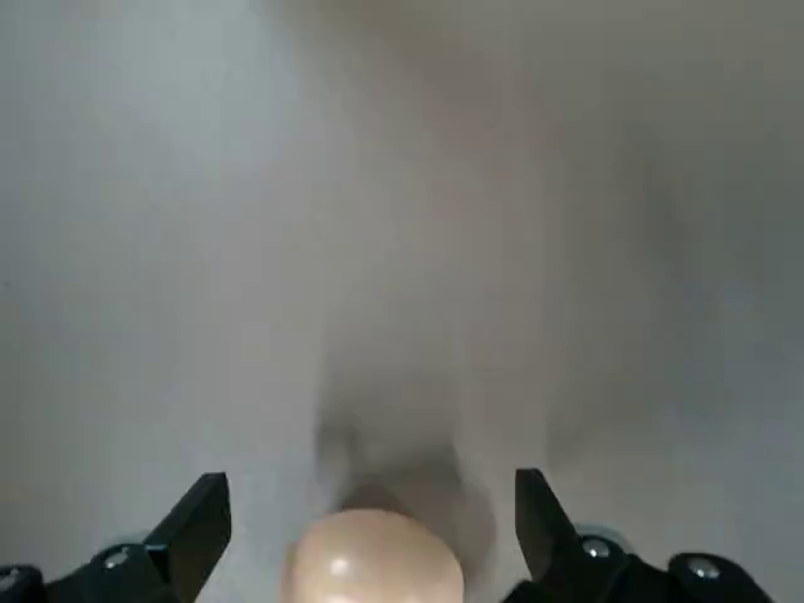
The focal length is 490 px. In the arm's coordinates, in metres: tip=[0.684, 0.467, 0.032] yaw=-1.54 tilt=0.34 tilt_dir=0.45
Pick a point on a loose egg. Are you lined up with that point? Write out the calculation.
Loose egg: pixel (369, 558)
Spot straight below the gripper: (387, 466)
Gap right in the image ≈ -0.001 m
Gap up in the image ≈ -0.022 m
Image right, in the arm's axes = (cos(yaw), sin(yaw)) = (cos(-1.54), sin(-1.54)) = (0.031, -1.000)
Image up, in the arm's axes = (-sin(yaw), cos(yaw)) = (1.000, 0.031)
Move = gap right * image right + gap up * image up = -0.001 * (0.031, -1.000) + (-0.022) * (1.000, 0.031) = (-0.022, 0.000) m
Goal = tip + move = (0.684, 0.467) + (-0.022, 0.000) = (0.662, 0.467) m
Length of the move = sqrt((-0.022)^2 + 0.000^2) = 0.022 m
Lined up (within 0.02 m)? 0.022 >= 0.02, so no
